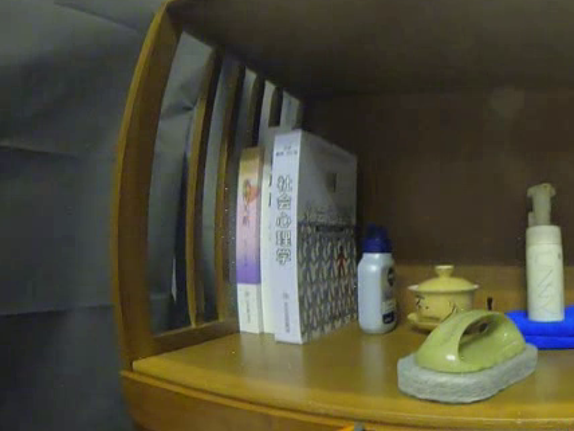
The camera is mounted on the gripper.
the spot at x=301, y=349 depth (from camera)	409 mm
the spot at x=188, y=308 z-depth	449 mm
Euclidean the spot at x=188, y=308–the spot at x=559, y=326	378 mm
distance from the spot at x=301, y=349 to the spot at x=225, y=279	133 mm
